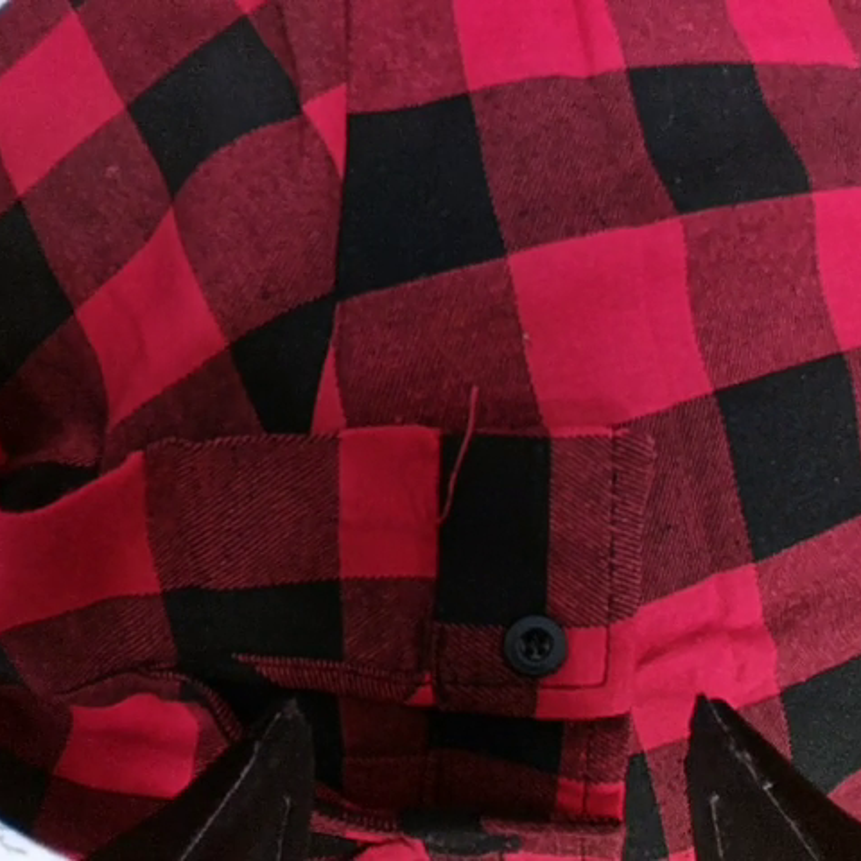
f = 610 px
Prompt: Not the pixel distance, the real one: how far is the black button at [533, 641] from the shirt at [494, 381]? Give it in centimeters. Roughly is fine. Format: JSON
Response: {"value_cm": 5}

